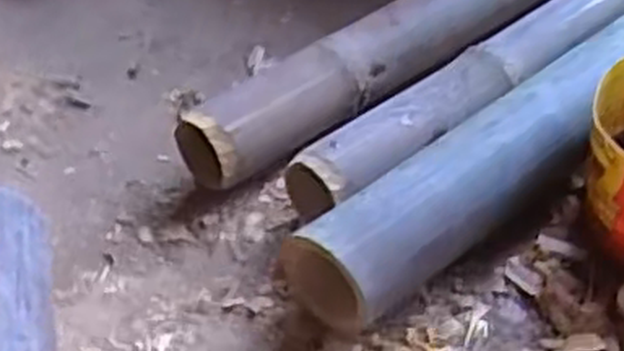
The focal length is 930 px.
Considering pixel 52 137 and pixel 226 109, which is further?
pixel 52 137

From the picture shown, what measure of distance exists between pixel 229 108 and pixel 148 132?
11.4cm

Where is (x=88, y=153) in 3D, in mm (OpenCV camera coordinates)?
(-175, -17, 741)

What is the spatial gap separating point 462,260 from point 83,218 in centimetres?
28.2

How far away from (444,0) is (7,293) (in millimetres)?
398

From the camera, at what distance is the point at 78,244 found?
0.686 m

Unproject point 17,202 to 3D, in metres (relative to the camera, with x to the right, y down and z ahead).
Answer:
(-0.187, 0.017, 0.603)

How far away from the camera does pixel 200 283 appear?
629 millimetres

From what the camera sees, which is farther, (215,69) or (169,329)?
(215,69)

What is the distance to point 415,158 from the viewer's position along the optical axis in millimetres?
594

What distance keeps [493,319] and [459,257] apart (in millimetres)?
50

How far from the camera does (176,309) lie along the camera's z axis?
61.2 cm

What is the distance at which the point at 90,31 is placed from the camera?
869mm

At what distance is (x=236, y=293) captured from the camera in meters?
0.619

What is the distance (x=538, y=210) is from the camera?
0.613m

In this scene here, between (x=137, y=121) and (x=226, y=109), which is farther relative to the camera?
(x=137, y=121)

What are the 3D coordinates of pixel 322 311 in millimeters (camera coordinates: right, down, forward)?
(7, 84, 581)

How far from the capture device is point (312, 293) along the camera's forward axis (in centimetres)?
58.0

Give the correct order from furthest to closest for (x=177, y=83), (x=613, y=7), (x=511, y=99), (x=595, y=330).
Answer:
(x=177, y=83), (x=613, y=7), (x=511, y=99), (x=595, y=330)

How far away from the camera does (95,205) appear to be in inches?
27.75

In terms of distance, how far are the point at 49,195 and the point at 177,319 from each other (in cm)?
17.6

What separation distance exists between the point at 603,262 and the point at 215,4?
0.454m

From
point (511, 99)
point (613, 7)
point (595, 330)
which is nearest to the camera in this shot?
point (595, 330)
